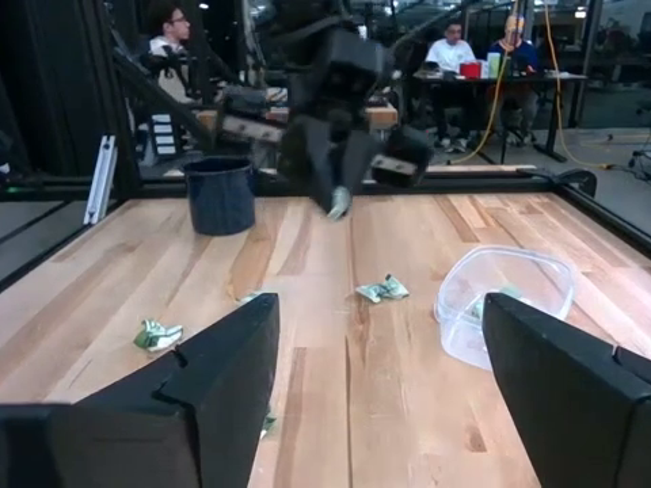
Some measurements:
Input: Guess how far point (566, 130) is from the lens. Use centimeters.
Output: roughly 443.2 centimeters
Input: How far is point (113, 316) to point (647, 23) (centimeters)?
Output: roughly 470.3 centimeters
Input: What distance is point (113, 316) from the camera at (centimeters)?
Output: roughly 43.4 centimeters
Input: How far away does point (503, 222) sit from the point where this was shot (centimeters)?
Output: roughly 61.7 centimeters
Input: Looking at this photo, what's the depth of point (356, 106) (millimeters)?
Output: roughly 364 millimeters
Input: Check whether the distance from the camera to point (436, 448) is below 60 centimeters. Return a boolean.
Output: true
